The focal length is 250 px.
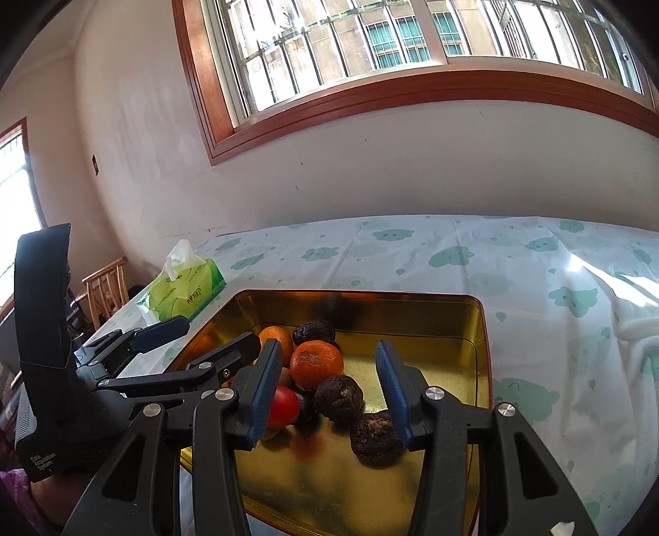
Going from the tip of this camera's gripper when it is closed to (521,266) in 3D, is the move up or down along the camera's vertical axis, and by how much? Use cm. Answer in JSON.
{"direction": "up", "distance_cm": 5.3}

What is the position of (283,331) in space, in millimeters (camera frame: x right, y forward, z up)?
(-41, 224, -46)

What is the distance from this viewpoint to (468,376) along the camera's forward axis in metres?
0.163

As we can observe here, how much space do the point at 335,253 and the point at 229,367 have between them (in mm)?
293

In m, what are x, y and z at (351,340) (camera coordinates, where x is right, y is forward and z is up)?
(0.022, 0.231, -0.056)

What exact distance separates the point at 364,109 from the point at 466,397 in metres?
0.559

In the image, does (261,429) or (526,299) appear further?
(526,299)

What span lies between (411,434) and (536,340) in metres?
0.185

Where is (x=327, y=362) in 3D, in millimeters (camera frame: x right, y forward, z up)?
(-1, 179, -60)

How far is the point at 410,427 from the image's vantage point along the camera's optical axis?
0.065m

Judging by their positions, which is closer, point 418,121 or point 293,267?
point 293,267

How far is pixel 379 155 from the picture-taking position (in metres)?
0.523

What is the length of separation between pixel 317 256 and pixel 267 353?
306 millimetres

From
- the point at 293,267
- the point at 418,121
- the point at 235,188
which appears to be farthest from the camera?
the point at 235,188

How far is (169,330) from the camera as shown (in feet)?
0.598

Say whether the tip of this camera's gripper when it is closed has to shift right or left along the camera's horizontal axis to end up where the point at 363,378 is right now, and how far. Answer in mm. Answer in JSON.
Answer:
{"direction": "right", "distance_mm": 27}

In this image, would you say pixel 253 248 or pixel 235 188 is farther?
pixel 235 188

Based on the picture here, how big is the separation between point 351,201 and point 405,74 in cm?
36.2

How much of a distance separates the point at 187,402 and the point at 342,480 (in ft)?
0.366

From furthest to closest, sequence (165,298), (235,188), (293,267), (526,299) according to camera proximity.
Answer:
(235,188) > (293,267) > (165,298) > (526,299)

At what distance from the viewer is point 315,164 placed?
611 mm

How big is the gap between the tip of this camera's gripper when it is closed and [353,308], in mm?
93

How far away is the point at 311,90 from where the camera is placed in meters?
0.597

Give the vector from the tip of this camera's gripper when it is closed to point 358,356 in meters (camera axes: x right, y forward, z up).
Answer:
(0.025, 0.084, -0.029)

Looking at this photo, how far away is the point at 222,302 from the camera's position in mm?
359

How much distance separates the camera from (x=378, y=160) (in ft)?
1.742

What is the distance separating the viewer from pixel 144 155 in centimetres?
95.1
